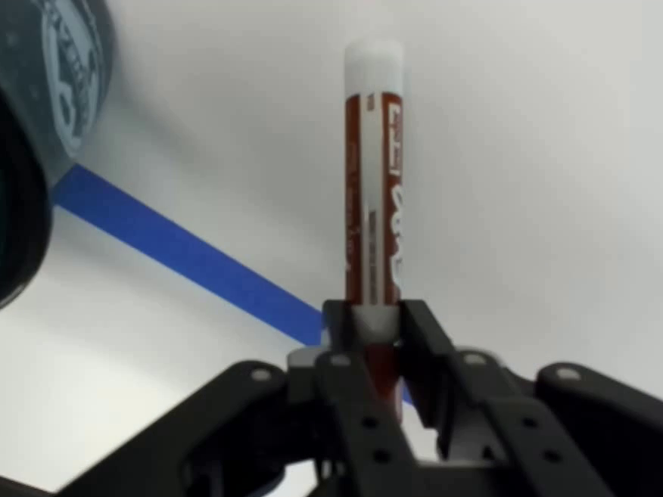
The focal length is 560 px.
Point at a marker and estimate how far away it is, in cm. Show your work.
Pixel: (375, 55)
Edge pixels: (346, 228), (400, 228)
Size in the image = 400 - 346 = 54 px
Physical size ~ 1.6 cm
Distance from the camera = focal length * physical size / size in the image = 560 * 1.6 / 54 = 16.6 cm
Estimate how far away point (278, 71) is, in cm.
19.6
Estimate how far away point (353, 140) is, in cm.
16.6
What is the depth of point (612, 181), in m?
0.224
